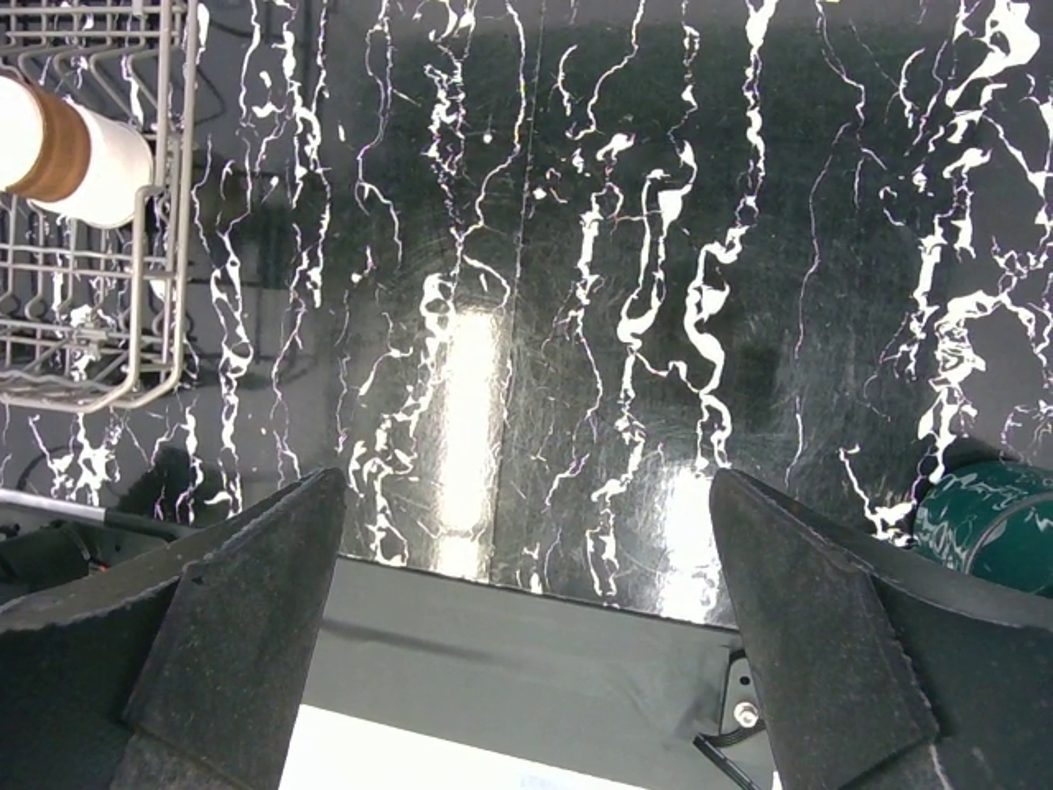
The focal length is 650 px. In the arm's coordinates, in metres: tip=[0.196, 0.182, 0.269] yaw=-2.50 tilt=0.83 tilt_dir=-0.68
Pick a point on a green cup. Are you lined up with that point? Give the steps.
Green cup: pixel (996, 525)
Spot straight below the gripper: (643, 403)
Error right in the image ≈ 0.165 m
Error up in the image ≈ -0.047 m
Image right, in the arm's axes = (cos(yaw), sin(yaw)) = (cos(-2.50), sin(-2.50)) = (-0.801, -0.598)
Image up, in the arm's axes = (-sin(yaw), cos(yaw)) = (0.598, -0.801)
Move = error right · image right + error up · image up = 0.165 · (-0.801, -0.598) + (-0.047) · (0.598, -0.801) = (-0.160, -0.061) m
Target = tip + move = (0.196, 0.182) + (-0.160, -0.061) = (0.036, 0.121) m
Length of the move = √((-0.160)² + (-0.061)²) = 0.171 m
Lined up (within 0.02 m)? 0.171 ≥ 0.02, so no
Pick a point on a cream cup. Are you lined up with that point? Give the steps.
Cream cup: pixel (76, 158)
Spot straight below the gripper: (643, 403)
Error right in the image ≈ -0.342 m
Error up in the image ≈ 0.156 m
Image right, in the arm's axes = (cos(yaw), sin(yaw)) = (cos(-2.50), sin(-2.50)) = (-0.801, -0.598)
Image up, in the arm's axes = (-sin(yaw), cos(yaw)) = (0.598, -0.801)
Move = error right · image right + error up · image up = -0.342 · (-0.801, -0.598) + 0.156 · (0.598, -0.801) = (0.367, 0.080) m
Target = tip + move = (0.196, 0.182) + (0.367, 0.080) = (0.563, 0.262) m
Length of the move = √(0.367² + 0.080²) = 0.376 m
Lined up (within 0.02 m)? 0.376 ≥ 0.02, so no
